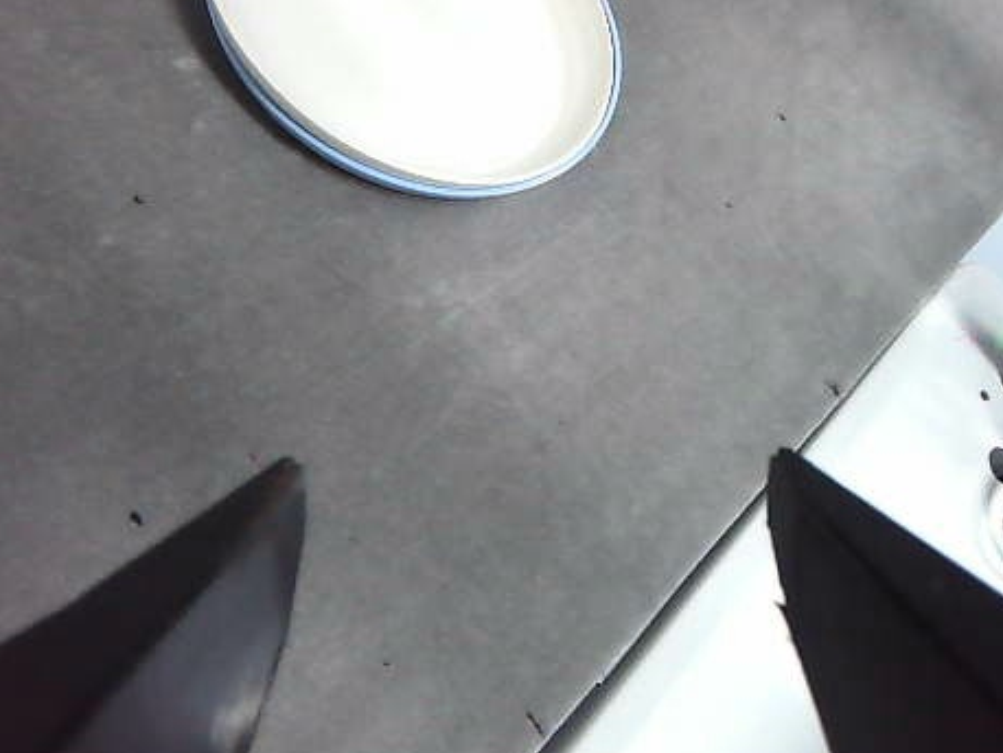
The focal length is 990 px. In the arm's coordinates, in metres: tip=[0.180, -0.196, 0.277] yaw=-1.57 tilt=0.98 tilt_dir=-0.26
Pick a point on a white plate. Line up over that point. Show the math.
White plate: at (404, 7)
Where the gripper would land: (260, 739)
Gap right in the image ~ 0.016 m
Gap up in the image ~ 0.317 m
Image right, in the arm's axes = (cos(yaw), sin(yaw)) = (cos(-1.57), sin(-1.57)) = (0.001, -1.000)
Image up, in the arm's axes = (-sin(yaw), cos(yaw)) = (1.000, 0.001)
Move = gap right * image right + gap up * image up = 0.016 * (0.001, -1.000) + 0.317 * (1.000, 0.001) = (0.317, -0.016) m
Goal = tip + move = (0.180, -0.196) + (0.317, -0.016) = (0.497, -0.212) m
Distance to move = sqrt(0.317**2 + (-0.016)**2) = 0.317 m
Lined up to begin with (within 0.02 m)? 0.317 >= 0.02, so no
